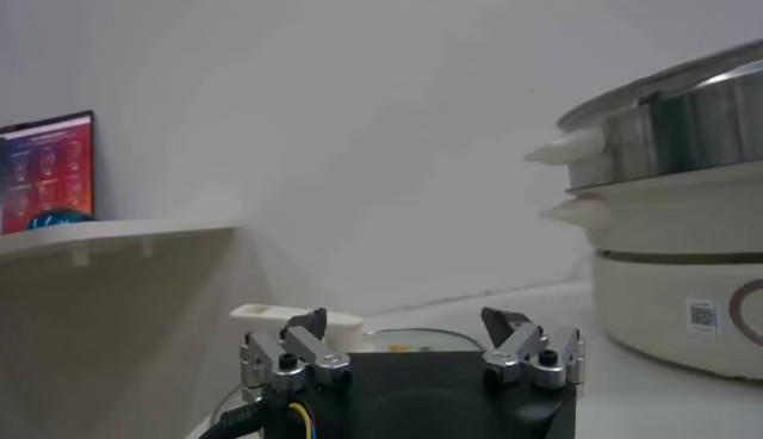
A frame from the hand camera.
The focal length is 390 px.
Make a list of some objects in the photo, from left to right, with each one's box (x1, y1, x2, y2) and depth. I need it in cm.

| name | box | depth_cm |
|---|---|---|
| white wall shelf | [0, 218, 237, 266] | 36.8 |
| red framed poster | [0, 111, 94, 234] | 66.7 |
| white pan handle | [230, 304, 371, 352] | 40.6 |
| white electric cooking pot | [230, 304, 484, 353] | 40.6 |
| white pan handle | [525, 128, 604, 166] | 33.1 |
| white electric cooking pot | [526, 41, 763, 379] | 28.3 |

